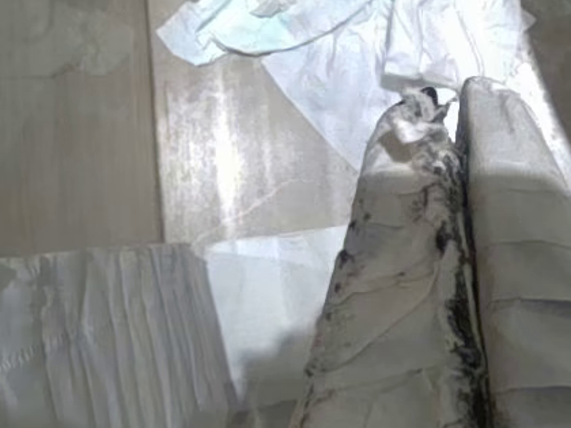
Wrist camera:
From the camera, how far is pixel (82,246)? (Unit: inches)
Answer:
The camera is 20.6 inches from pixel (82,246).
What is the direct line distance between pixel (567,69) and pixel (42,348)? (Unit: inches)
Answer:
Approximately 20.2 inches.
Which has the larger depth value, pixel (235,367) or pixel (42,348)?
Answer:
Probably pixel (235,367).
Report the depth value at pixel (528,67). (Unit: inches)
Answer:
25.5 inches or so.
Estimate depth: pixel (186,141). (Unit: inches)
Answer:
Looks like 26.9 inches.
